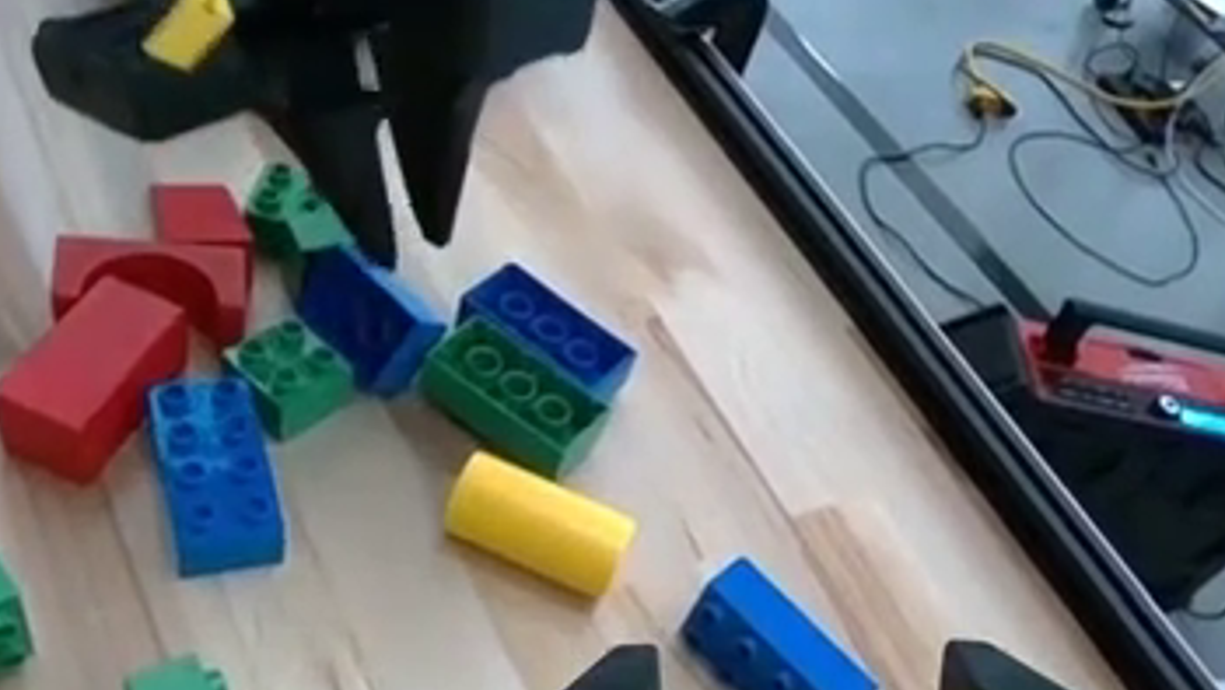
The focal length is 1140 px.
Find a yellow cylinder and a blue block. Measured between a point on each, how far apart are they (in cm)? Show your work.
Yellow cylinder: at (533, 520), depth ≈ 38.1 cm
Blue block: at (803, 688), depth ≈ 37.0 cm
Difference across the image ≈ 10.4 cm
Depth difference = 38.1 − 37.0 = 1.1 cm
Distance = √(difference across the image² + depth difference²) = √(10.4² + 1.1²) = 10.5 cm
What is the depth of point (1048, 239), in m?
2.459
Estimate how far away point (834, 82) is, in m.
2.585
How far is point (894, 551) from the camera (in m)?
0.459
